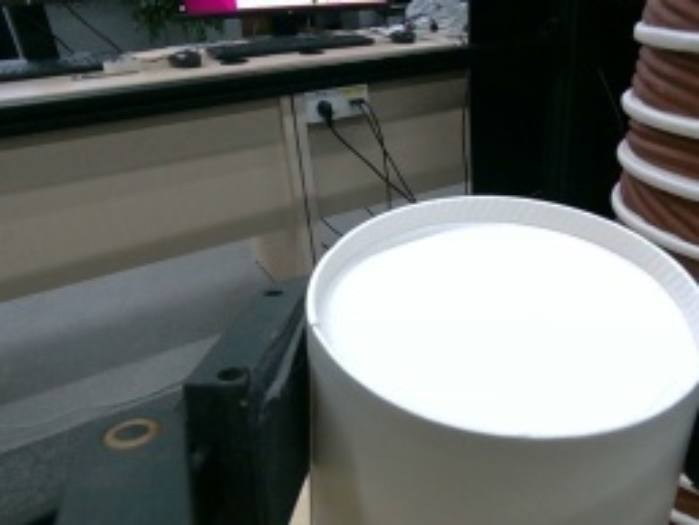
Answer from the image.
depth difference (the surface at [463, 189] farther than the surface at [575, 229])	5.2 feet
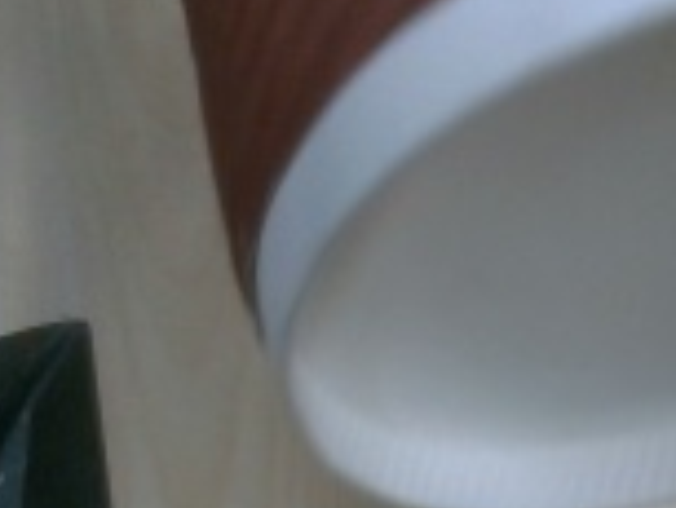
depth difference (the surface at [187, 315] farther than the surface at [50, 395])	0.3 feet
